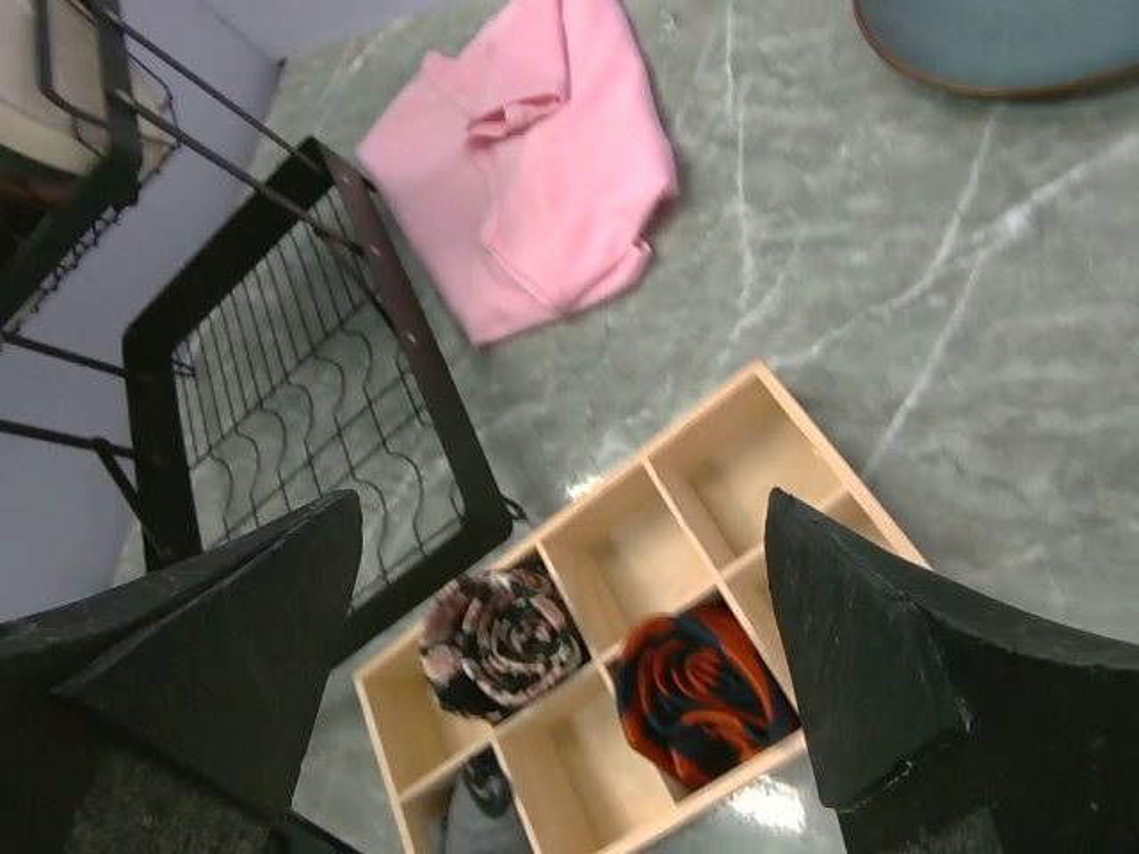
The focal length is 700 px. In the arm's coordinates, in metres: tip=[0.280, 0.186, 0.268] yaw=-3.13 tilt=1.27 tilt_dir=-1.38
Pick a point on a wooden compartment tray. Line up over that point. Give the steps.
Wooden compartment tray: pixel (666, 538)
Going straight down, the gripper lands at: (831, 605)
Gap right in the picture ~ -0.088 m
Gap up in the picture ~ 0.042 m
Picture right, in the arm's axes = (cos(yaw), sin(yaw)) = (cos(-3.13), sin(-3.13)) = (-1.000, -0.012)
Picture up, in the arm's axes = (-sin(yaw), cos(yaw)) = (0.012, -1.000)
Move = gap right * picture right + gap up * picture up = -0.088 * (-1.000, -0.012) + 0.042 * (0.012, -1.000) = (0.089, -0.041) m
Goal = tip + move = (0.280, 0.186) + (0.089, -0.041) = (0.369, 0.145) m
Distance to move = sqrt(0.089**2 + (-0.041)**2) = 0.098 m
Lined up already (within 0.02 m)? 0.098 >= 0.02, so no
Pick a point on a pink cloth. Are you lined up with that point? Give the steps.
Pink cloth: pixel (520, 161)
Going straight down, the gripper lands at: (831, 605)
Gap right in the picture ~ -0.179 m
Gap up in the picture ~ 0.327 m
Picture right, in the arm's axes = (cos(yaw), sin(yaw)) = (cos(-3.13), sin(-3.13)) = (-1.000, -0.012)
Picture up, in the arm's axes = (-sin(yaw), cos(yaw)) = (0.012, -1.000)
Move = gap right * picture right + gap up * picture up = -0.179 * (-1.000, -0.012) + 0.327 * (0.012, -1.000) = (0.183, -0.325) m
Goal = tip + move = (0.280, 0.186) + (0.183, -0.325) = (0.463, -0.139) m
Distance to move = sqrt(0.183**2 + (-0.325)**2) = 0.373 m
Lined up (within 0.02 m)? 0.373 >= 0.02, so no
